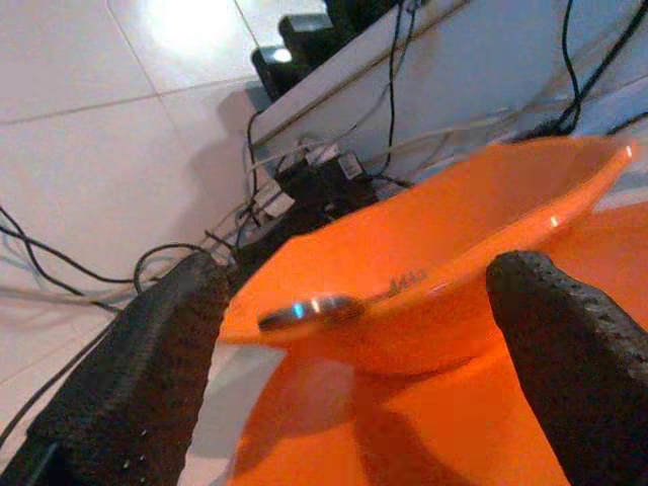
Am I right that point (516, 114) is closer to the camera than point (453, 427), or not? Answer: no
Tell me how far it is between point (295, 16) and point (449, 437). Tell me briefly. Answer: Looks like 68.9 cm.
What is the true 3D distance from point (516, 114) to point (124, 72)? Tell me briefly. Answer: Just about 57.3 cm.
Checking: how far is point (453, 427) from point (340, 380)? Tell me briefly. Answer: 7.5 cm or so.
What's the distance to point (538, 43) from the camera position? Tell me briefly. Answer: Approximately 41.1 cm.
